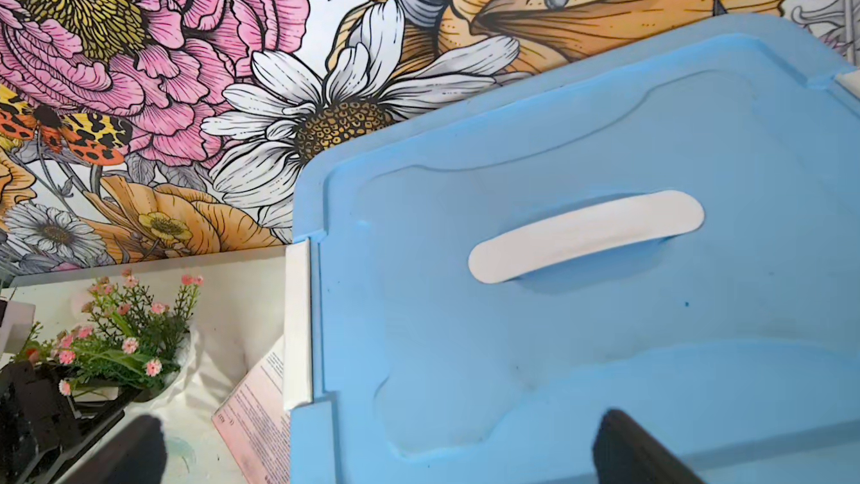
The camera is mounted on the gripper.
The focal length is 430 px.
The side-to-side move that centers the gripper on the blue lid seen at (x=636, y=318) is 12 cm right.
Along the gripper's pointing direction, the blue lid seen at (x=636, y=318) lies ahead of the fingertips by 8 cm.
